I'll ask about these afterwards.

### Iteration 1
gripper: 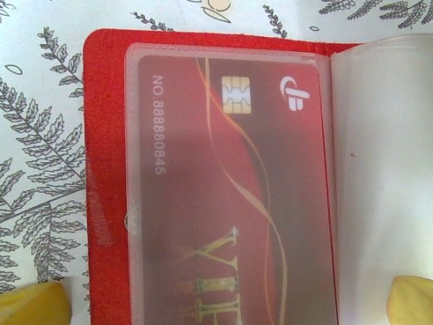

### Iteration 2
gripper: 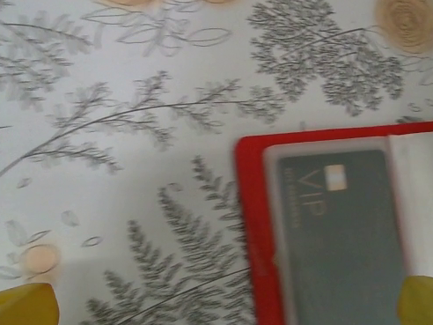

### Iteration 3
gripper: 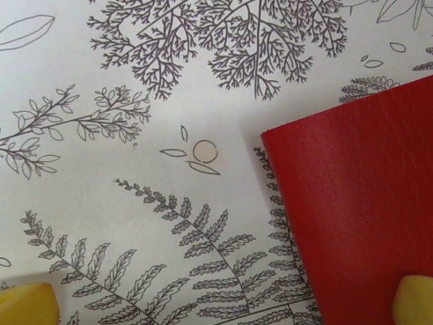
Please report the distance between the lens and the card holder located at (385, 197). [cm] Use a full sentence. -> As far as I can tell, the card holder located at (385, 197) is 9.2 centimeters from the camera.
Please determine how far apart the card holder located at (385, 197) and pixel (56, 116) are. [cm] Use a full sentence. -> The straight-line distance between the card holder located at (385, 197) and pixel (56, 116) is 9.9 centimeters.
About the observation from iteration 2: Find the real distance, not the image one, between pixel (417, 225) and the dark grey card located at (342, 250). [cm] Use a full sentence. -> The distance from pixel (417, 225) to the dark grey card located at (342, 250) is 4.3 centimeters.
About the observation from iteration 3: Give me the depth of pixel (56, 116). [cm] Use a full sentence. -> The depth of pixel (56, 116) is 10.5 centimeters.
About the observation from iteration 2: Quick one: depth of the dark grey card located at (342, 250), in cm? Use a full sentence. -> The depth of the dark grey card located at (342, 250) is 15.4 centimeters.
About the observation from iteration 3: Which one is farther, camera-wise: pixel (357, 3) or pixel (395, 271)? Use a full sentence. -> Between pixel (357, 3) and pixel (395, 271), the more distant from the lens is pixel (357, 3).
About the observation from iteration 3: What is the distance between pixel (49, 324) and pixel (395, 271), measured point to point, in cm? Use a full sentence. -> In the real scene, pixel (49, 324) and pixel (395, 271) are separated by 9.4 centimeters, point to point.
